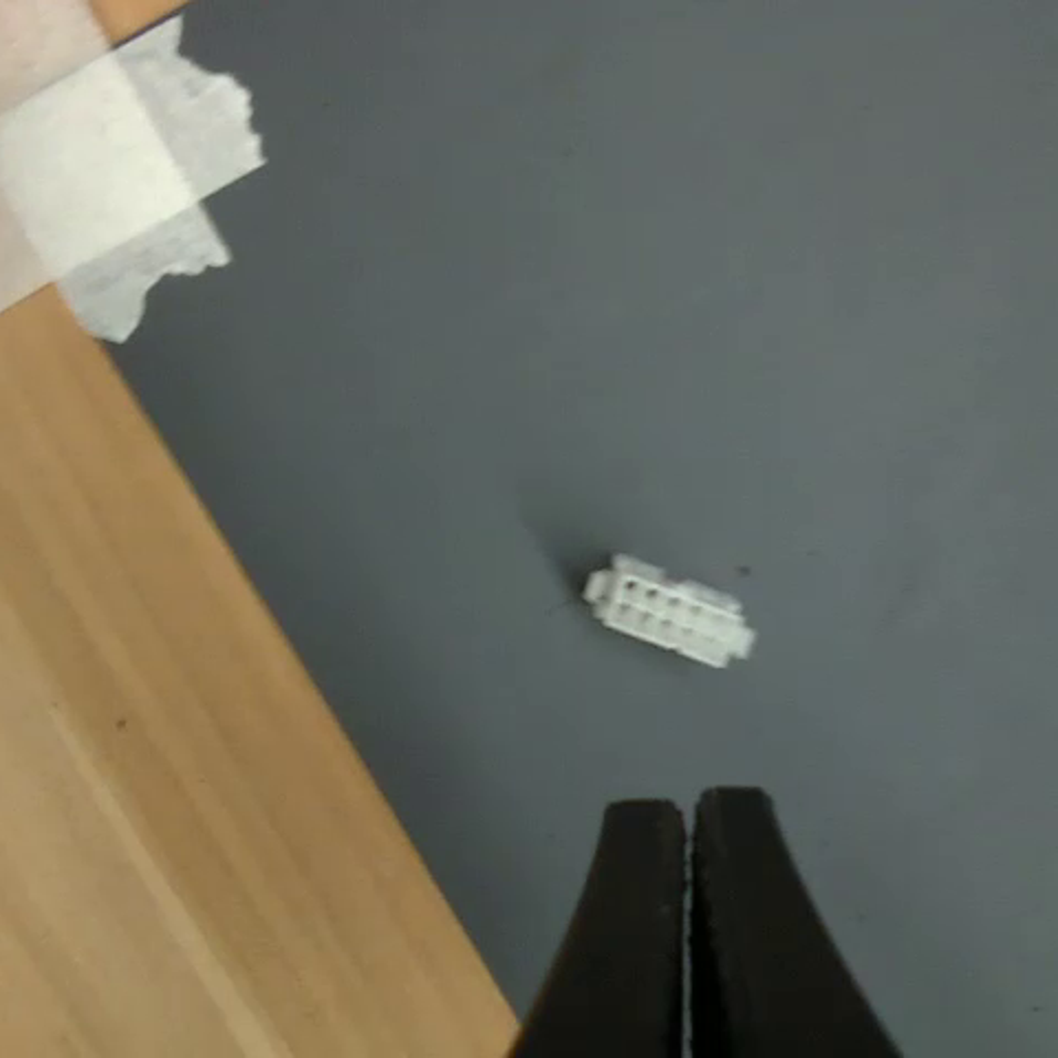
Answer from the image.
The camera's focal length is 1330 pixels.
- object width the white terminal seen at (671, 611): 0.013 m
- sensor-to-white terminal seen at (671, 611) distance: 0.240 m
